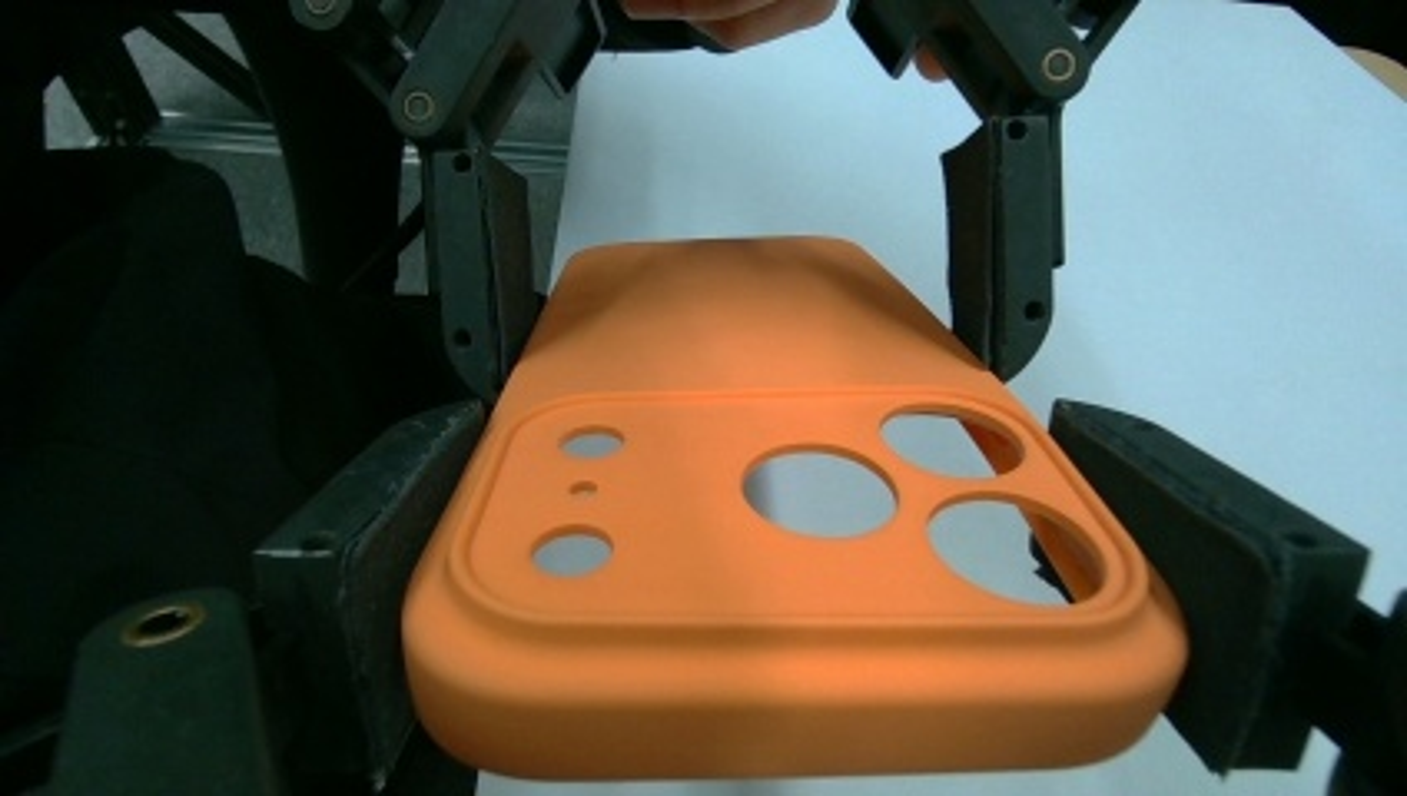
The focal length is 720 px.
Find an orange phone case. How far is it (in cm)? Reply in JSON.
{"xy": [744, 651], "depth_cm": 5.8}
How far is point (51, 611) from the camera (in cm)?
16.9
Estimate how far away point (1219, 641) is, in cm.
6.3
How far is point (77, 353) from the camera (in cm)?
20.6
